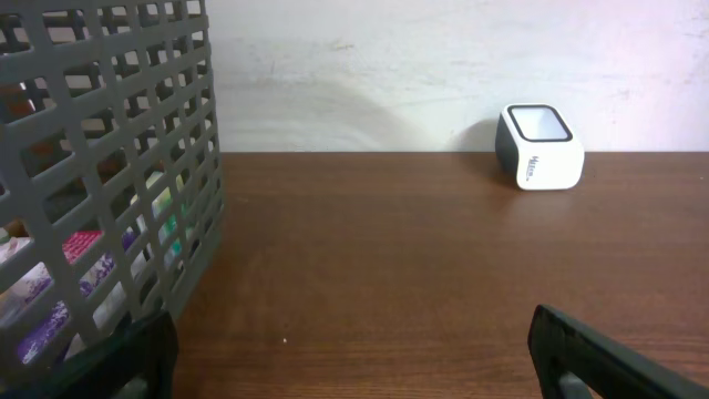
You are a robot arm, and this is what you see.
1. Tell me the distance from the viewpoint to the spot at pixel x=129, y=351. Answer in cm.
7.6 cm
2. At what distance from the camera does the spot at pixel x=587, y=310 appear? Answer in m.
0.315 m
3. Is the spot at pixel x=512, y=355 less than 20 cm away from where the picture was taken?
nope
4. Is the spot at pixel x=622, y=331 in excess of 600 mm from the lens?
nope
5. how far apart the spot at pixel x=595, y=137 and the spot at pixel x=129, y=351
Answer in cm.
70.9 cm
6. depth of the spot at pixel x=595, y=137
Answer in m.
0.603 m
